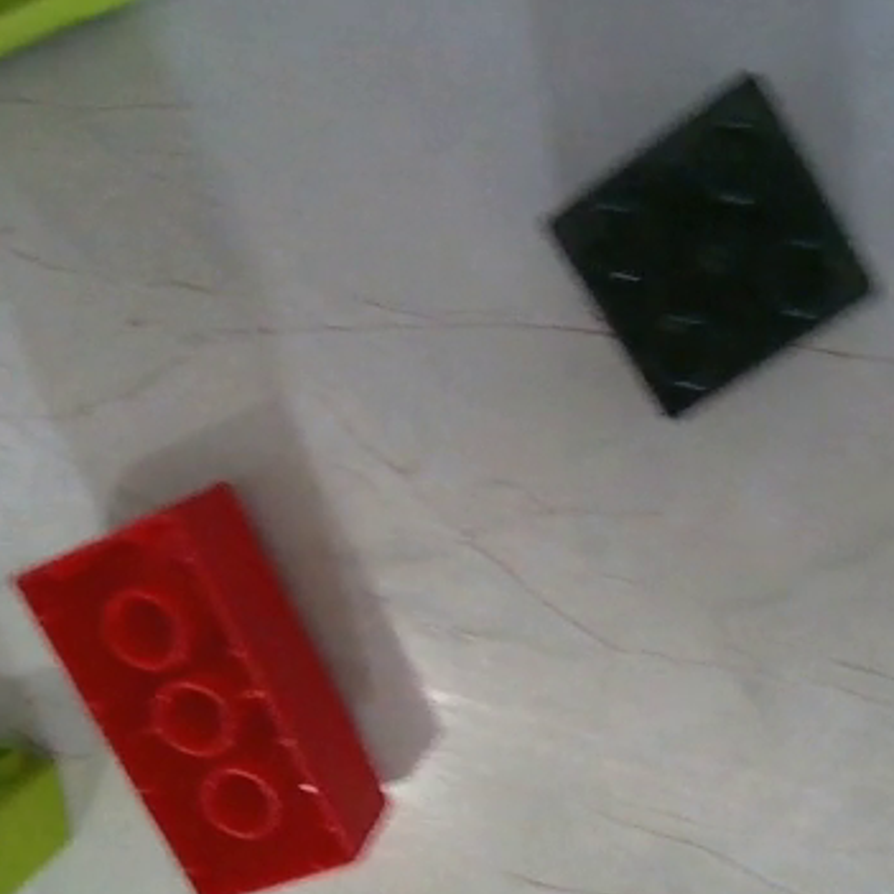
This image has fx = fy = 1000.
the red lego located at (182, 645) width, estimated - 36 mm.
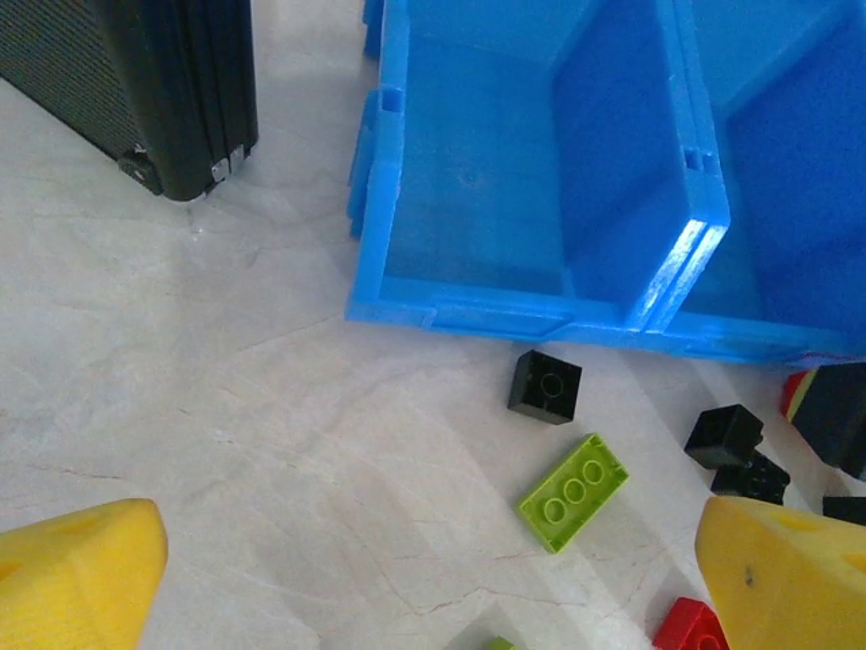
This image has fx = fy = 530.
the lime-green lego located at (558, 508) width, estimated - 31 mm.
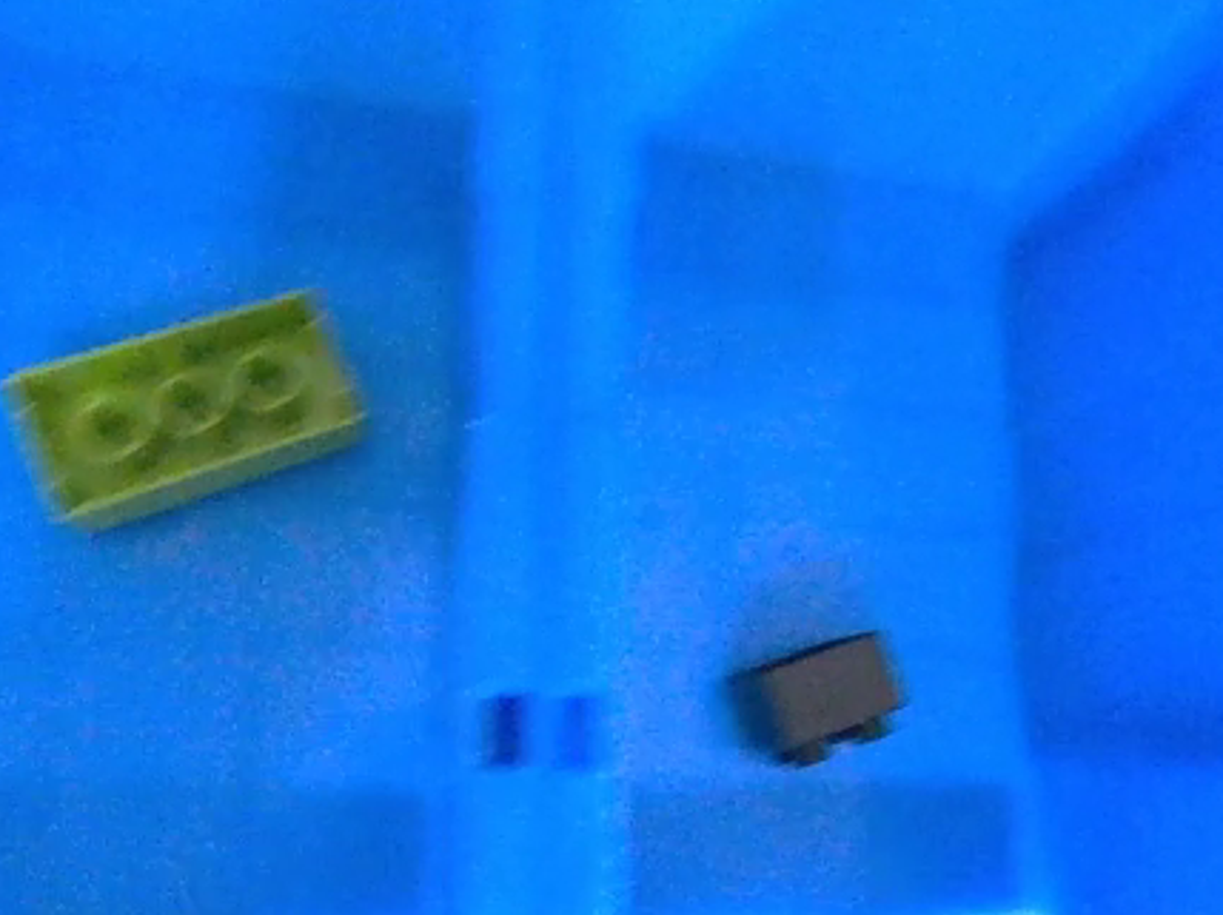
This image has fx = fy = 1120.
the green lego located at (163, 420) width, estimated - 35 mm.
